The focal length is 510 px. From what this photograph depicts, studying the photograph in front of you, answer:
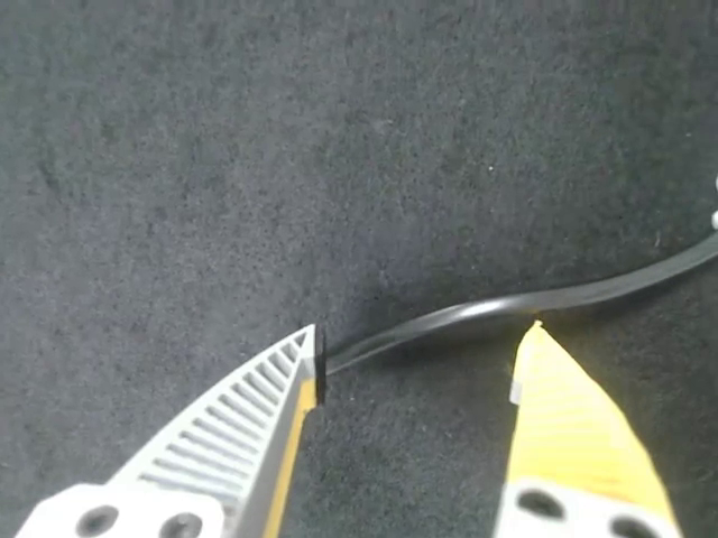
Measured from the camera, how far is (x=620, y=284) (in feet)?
0.432

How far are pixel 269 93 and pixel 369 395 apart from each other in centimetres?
8.5

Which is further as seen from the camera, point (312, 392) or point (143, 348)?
point (143, 348)

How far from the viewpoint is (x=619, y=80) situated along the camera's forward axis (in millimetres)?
126

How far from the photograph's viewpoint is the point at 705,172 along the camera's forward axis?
0.128 metres

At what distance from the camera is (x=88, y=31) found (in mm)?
134

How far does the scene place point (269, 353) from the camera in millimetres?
112

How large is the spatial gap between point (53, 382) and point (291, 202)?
8.7 centimetres

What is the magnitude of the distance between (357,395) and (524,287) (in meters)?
0.054

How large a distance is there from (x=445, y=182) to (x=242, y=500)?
3.51 inches

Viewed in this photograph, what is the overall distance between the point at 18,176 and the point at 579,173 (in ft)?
0.490

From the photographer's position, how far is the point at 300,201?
13.5 cm

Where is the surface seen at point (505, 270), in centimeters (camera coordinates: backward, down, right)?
(-13.4, 0.2, 4.2)

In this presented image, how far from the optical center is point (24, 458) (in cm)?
15.0

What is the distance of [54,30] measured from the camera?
0.441ft

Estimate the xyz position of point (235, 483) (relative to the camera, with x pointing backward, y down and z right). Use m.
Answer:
(-0.081, 0.035, -0.018)

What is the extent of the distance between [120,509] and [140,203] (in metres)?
0.088

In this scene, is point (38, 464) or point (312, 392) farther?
point (38, 464)

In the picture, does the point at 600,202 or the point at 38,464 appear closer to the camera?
the point at 600,202

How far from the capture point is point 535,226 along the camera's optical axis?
0.132 m

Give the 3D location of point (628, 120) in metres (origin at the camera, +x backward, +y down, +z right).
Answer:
(-0.127, -0.036, 0.070)
